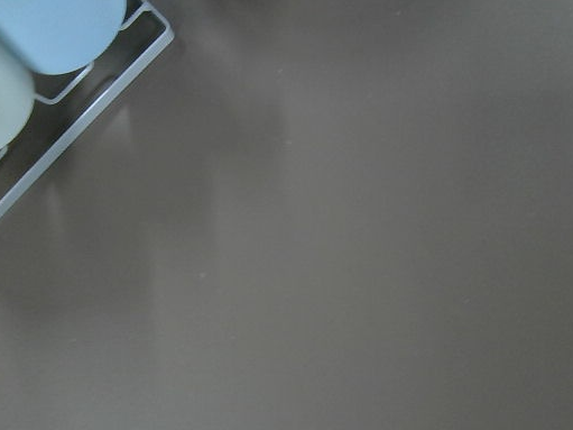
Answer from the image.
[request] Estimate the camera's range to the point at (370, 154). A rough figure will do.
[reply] ~15 inches
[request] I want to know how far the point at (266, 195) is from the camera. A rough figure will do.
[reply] ~15 inches
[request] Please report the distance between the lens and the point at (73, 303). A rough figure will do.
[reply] ~15 inches
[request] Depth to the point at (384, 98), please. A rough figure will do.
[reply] ~15 inches
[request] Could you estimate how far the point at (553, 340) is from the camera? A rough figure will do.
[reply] ~14 inches
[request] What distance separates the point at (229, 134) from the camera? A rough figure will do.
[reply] ~15 inches
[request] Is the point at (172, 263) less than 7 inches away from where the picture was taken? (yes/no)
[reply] no
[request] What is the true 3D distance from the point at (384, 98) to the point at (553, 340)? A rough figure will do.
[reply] ~8 inches
